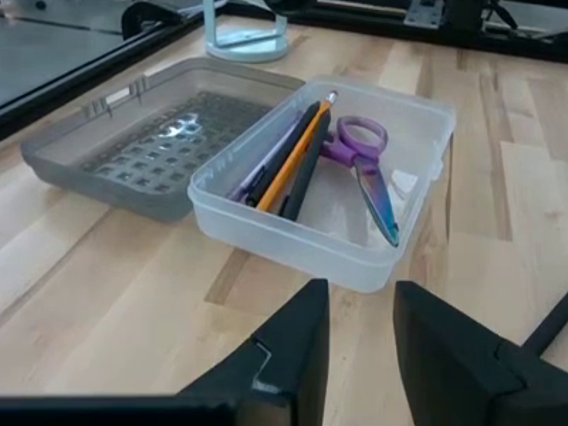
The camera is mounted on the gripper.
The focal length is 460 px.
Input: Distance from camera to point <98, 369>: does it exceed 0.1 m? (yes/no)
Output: Yes.
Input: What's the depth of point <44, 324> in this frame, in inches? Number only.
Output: 9.7
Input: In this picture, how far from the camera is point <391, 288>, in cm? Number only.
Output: 26.8
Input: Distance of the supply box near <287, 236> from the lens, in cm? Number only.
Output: 25.1
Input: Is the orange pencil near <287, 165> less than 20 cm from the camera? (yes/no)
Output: No.
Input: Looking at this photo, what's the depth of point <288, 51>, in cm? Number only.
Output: 59.9
